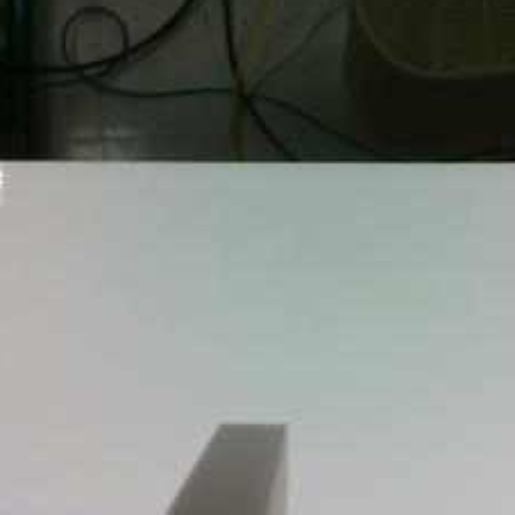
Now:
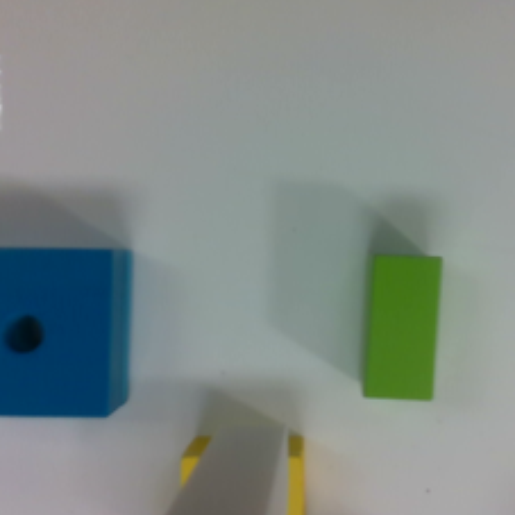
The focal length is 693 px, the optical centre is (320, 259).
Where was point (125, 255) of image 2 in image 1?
out of view
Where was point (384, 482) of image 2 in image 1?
out of view
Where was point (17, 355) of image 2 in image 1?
out of view
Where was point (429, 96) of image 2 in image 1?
[440, 435]
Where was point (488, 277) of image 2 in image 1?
out of view
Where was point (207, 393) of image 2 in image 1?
out of view
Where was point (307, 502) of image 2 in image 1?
out of view
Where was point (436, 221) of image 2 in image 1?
out of view
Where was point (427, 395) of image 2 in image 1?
out of view
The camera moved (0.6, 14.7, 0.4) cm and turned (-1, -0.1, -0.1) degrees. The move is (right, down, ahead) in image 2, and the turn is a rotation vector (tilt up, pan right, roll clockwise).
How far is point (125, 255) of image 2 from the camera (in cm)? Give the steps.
Same point in image 1: out of view, so can't triangulate
Depth by eye ≈ 30.5 cm
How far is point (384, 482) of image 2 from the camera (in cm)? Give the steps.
Same point in image 1: out of view, so can't triangulate
Depth by eye ≈ 31.6 cm
